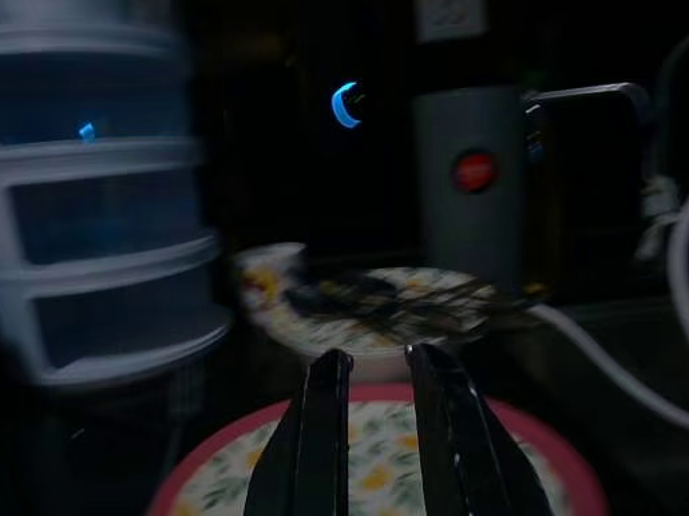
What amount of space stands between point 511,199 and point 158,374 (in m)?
0.395

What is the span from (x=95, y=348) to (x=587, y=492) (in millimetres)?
452

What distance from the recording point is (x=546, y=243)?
639 millimetres

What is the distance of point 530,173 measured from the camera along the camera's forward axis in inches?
23.84

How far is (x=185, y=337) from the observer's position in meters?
0.547

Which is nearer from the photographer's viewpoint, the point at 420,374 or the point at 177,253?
the point at 420,374

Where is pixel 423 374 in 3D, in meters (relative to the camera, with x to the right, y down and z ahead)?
(0.014, 0.021, 0.099)

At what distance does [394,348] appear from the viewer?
1.286 ft

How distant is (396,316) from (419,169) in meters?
0.220

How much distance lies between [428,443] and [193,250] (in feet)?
1.545

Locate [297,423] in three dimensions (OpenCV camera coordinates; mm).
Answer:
(-7, 26, 86)

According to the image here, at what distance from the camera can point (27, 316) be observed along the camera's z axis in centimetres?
48.2

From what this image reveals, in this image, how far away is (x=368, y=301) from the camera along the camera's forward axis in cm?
47.4

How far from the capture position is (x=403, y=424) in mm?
347

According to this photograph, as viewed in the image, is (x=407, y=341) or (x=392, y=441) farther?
(x=407, y=341)

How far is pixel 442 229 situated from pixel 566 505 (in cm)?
37.0

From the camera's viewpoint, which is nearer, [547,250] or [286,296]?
[286,296]

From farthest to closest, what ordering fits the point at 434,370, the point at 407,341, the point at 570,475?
the point at 407,341 → the point at 570,475 → the point at 434,370

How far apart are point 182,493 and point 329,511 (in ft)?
0.814

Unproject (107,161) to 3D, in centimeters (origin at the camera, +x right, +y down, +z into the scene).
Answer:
(-20.9, -8.6, 48.0)

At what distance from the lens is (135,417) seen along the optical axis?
430mm

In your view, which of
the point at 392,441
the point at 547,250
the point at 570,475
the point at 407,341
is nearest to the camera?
the point at 570,475

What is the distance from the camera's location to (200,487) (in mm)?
292
